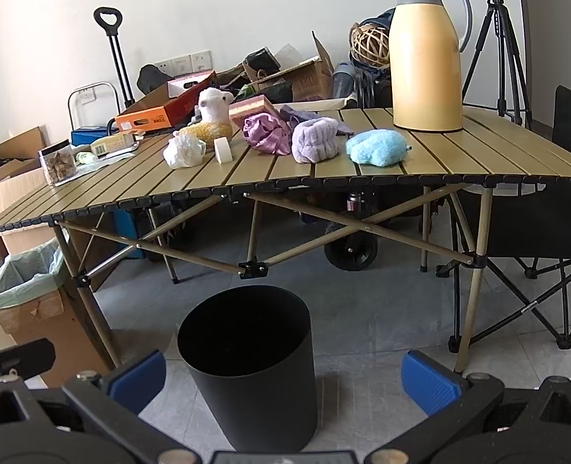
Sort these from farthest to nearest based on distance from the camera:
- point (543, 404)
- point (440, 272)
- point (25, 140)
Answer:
1. point (25, 140)
2. point (440, 272)
3. point (543, 404)

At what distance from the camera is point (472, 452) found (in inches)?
1.95

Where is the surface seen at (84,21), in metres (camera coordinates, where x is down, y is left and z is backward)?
(-1.029, 0.944, -1.311)

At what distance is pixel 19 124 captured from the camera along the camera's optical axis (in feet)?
5.025

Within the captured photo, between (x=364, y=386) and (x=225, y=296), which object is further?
(x=364, y=386)

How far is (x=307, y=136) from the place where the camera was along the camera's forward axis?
491mm

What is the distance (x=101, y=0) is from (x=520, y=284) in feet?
6.665

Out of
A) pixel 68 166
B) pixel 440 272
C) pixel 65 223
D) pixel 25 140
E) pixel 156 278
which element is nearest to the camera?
pixel 65 223

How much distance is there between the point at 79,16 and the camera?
129.8cm

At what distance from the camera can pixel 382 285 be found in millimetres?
1042

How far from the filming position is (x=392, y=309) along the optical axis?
93.7 centimetres

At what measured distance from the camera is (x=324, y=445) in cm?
61.1

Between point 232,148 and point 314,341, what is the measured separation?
511 mm

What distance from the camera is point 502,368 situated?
0.687 meters

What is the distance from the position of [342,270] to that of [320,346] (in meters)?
0.329

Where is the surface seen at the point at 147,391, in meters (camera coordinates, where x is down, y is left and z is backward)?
(0.053, 0.047, -0.107)

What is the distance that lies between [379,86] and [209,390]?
852 mm

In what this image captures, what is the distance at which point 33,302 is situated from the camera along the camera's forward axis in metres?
0.663

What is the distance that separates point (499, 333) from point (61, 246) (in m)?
1.048

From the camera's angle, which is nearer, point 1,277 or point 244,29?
point 1,277

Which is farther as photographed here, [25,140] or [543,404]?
[25,140]

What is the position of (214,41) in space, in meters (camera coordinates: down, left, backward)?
(-0.815, 0.296, -1.367)

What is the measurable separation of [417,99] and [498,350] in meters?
0.608
